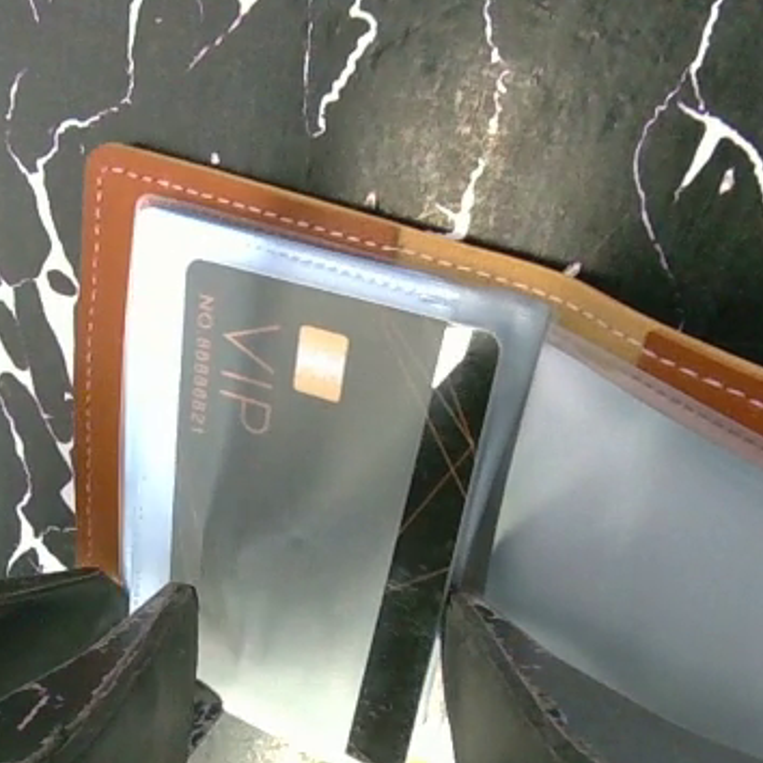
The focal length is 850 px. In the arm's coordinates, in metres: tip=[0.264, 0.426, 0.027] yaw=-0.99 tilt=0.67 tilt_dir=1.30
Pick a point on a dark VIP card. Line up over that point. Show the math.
Dark VIP card: at (326, 455)
Spot straight below the gripper: (327, 606)
Gap right in the image ~ 0.001 m
Gap up in the image ~ 0.028 m
Image right, in the arm's axes = (cos(yaw), sin(yaw)) = (cos(-0.99), sin(-0.99)) = (0.549, -0.836)
Image up, in the arm's axes = (-sin(yaw), cos(yaw)) = (0.836, 0.549)
Move = gap right * image right + gap up * image up = 0.001 * (0.549, -0.836) + 0.028 * (0.836, 0.549) = (0.024, 0.015) m
Goal = tip + move = (0.264, 0.426) + (0.024, 0.015) = (0.288, 0.441) m
Distance to move = sqrt(0.024**2 + 0.015**2) = 0.028 m
Lined up to begin with (within 0.02 m)? 0.028 >= 0.02, so no
